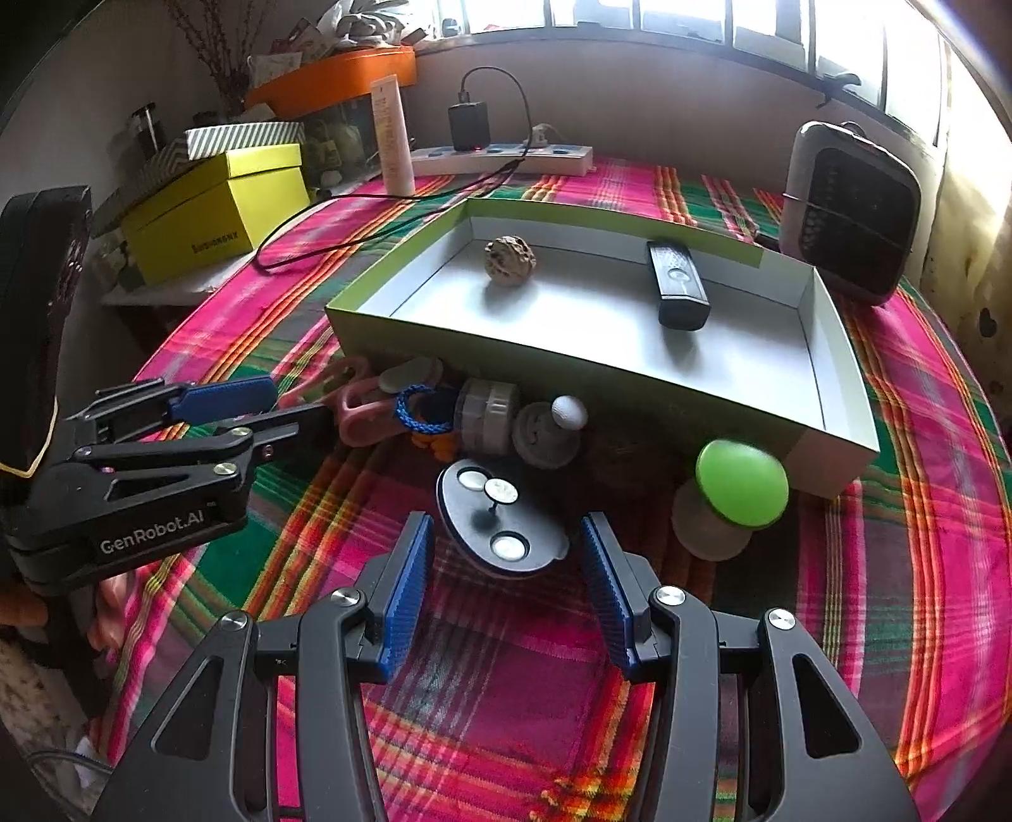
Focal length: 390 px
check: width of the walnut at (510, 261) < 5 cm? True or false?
true
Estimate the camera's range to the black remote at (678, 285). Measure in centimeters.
About 17.5 cm from the camera.
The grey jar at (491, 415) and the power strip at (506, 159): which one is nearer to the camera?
Should be the grey jar.
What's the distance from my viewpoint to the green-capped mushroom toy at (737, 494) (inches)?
That's 3.8 in.
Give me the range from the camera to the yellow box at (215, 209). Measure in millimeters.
That's 301 mm.
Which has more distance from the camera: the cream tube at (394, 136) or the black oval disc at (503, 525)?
The more distant is the cream tube.
